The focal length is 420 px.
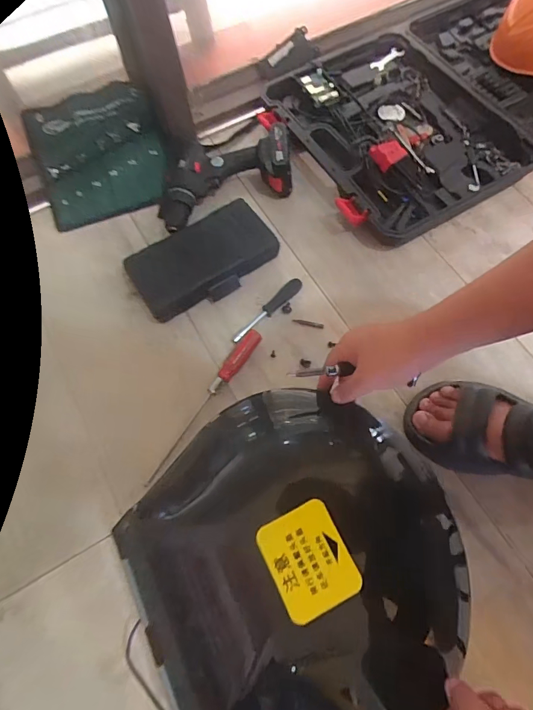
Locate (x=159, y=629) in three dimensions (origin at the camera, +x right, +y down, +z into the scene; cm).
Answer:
(-9.4, 24.0, 37.5)

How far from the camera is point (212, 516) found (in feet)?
1.445

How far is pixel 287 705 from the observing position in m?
0.382

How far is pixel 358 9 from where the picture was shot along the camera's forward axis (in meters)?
1.001

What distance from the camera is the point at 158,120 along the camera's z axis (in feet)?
2.386

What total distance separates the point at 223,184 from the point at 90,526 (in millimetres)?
558

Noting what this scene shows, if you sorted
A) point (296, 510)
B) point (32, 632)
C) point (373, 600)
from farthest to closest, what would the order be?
point (32, 632), point (373, 600), point (296, 510)

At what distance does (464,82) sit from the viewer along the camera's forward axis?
79.3 cm

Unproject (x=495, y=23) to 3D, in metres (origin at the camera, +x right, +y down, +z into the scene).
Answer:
(0.494, -0.715, 0.868)

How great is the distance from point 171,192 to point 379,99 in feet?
1.441

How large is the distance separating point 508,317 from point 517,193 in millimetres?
508

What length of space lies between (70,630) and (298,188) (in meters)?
0.720

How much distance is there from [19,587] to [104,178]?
2.042 feet

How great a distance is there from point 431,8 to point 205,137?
1.878 feet

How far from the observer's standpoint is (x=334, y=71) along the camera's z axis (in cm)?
77.2

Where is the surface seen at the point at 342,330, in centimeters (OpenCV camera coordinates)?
(11.7, -3.8, 63.6)

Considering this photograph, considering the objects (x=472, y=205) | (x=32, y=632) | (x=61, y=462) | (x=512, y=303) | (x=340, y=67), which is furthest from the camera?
(x=340, y=67)

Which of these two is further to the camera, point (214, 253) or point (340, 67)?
point (340, 67)

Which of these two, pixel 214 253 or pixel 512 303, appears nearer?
pixel 512 303

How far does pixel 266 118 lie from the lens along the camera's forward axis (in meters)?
0.736

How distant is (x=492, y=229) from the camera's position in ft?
2.272

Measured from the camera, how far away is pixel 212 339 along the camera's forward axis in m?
0.631

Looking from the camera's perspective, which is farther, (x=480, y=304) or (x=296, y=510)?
(x=296, y=510)
